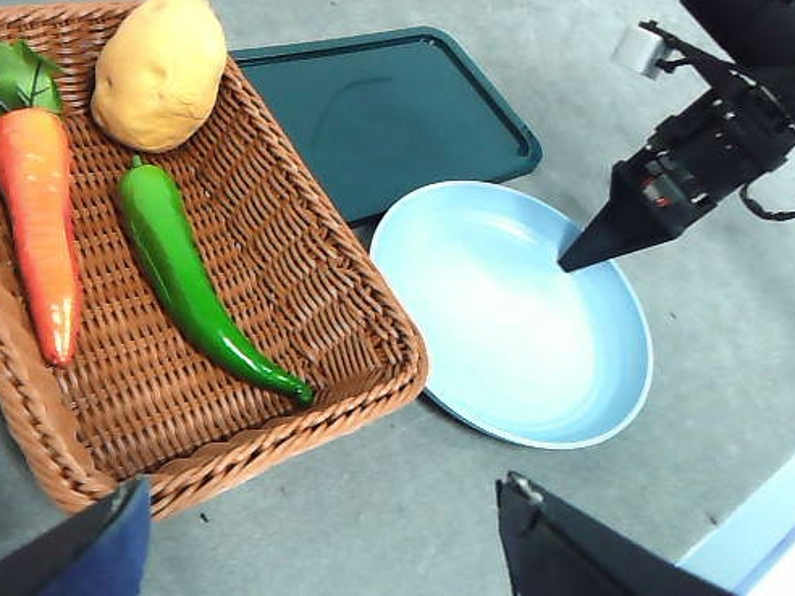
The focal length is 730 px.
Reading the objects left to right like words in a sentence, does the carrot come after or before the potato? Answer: before
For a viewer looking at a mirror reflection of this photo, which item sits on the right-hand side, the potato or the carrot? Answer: the carrot
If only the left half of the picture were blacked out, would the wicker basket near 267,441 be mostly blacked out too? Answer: yes
